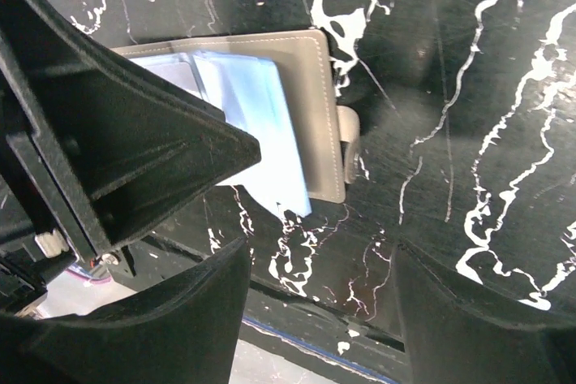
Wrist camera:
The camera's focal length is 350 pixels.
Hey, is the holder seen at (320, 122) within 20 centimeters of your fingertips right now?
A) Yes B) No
A
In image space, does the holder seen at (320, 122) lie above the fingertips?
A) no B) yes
B
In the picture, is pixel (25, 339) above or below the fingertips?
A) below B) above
A
